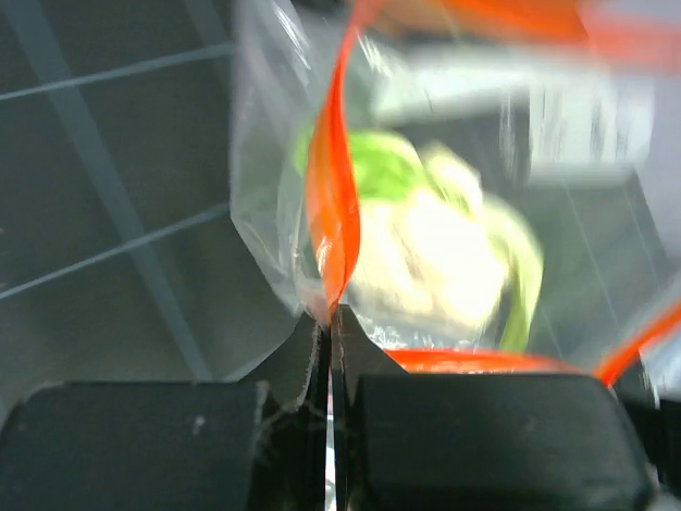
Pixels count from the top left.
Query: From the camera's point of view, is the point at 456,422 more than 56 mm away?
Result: no
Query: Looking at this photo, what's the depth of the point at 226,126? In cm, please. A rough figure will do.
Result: 31 cm
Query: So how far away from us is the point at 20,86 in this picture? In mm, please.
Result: 252 mm
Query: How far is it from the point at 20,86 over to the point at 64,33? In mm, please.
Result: 45 mm
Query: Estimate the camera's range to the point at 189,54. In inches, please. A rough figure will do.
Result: 12 in
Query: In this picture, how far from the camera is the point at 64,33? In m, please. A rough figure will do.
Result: 0.27 m
